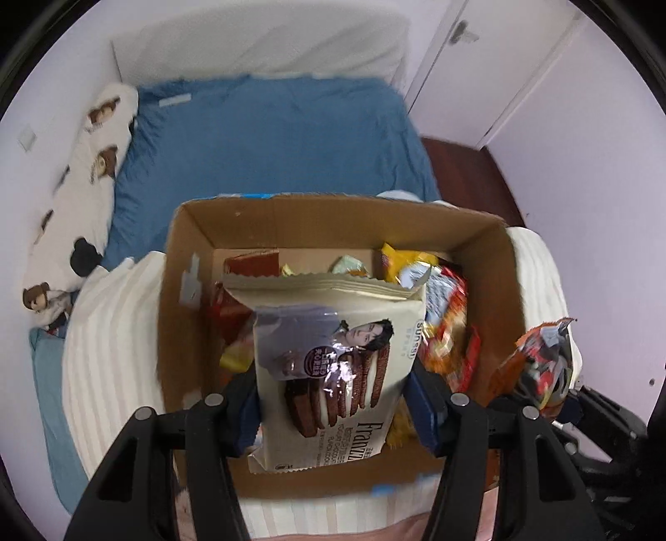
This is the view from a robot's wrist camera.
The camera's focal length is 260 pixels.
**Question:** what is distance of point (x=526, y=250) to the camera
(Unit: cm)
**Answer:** About 37.1 centimeters

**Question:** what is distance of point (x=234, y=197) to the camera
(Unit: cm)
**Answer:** About 18.7 centimeters

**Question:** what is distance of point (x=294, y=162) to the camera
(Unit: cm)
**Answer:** About 77.7 centimeters

